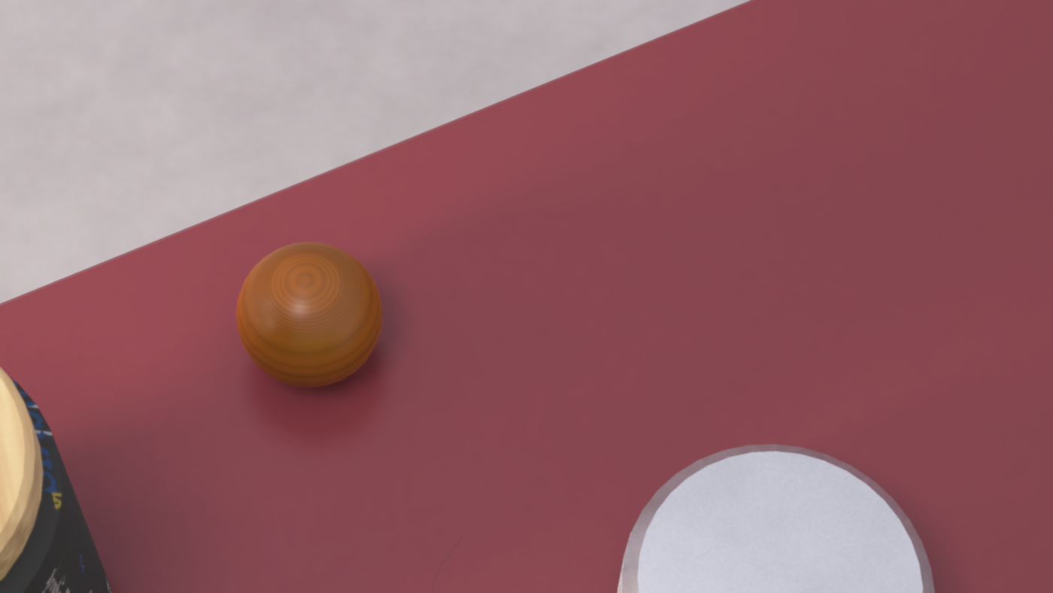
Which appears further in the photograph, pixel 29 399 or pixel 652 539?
pixel 652 539

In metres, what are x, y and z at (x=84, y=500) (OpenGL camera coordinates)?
(-0.128, -0.059, -0.636)

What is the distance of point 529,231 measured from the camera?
2.240 feet

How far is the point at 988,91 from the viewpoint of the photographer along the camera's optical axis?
0.71 metres

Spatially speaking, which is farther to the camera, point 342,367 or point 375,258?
point 375,258

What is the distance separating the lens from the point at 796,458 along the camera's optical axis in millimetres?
610

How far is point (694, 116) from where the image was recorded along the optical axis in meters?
0.70

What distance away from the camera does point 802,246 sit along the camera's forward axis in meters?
0.68

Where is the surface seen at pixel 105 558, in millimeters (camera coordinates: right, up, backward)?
(-120, -75, -628)

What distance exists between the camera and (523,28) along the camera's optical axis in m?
1.57

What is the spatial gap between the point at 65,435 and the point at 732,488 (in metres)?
0.20

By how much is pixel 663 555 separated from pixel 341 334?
0.365 ft

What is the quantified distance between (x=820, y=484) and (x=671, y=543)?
0.05 meters

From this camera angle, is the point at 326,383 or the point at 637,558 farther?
the point at 326,383

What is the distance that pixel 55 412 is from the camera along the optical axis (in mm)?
649

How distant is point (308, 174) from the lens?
1.51 m

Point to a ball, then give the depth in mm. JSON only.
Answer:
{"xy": [309, 314], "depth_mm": 621}

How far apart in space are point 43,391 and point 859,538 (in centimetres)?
24.2
